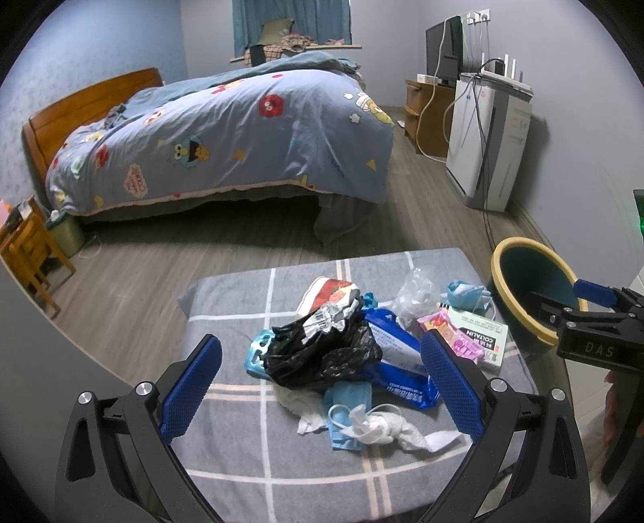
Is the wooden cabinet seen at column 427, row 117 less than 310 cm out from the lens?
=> yes
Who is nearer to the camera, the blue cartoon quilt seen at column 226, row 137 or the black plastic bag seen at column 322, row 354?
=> In this photo, of the blue cartoon quilt seen at column 226, row 137 and the black plastic bag seen at column 322, row 354, the one closer to the camera is the black plastic bag.
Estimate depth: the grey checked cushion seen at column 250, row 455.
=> The range from the camera to the grey checked cushion seen at column 250, row 455 is 22.3 cm.
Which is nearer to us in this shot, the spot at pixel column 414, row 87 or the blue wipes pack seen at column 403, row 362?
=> Looking at the spot at pixel column 414, row 87 and the blue wipes pack seen at column 403, row 362, what sits nearer the lens is the blue wipes pack seen at column 403, row 362.
